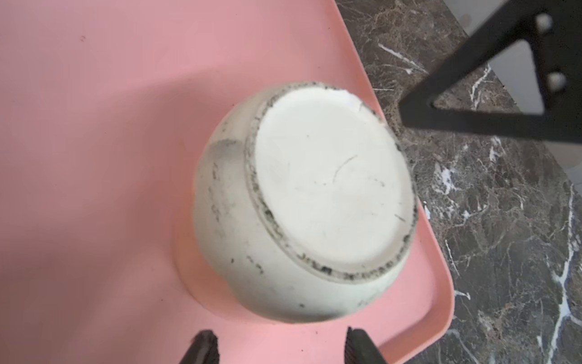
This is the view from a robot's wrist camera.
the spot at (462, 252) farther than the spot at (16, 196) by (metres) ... 0.123
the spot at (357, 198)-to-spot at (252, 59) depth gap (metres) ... 0.128
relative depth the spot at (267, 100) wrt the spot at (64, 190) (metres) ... -0.047
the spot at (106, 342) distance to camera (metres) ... 0.136
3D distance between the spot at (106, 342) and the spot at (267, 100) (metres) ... 0.125
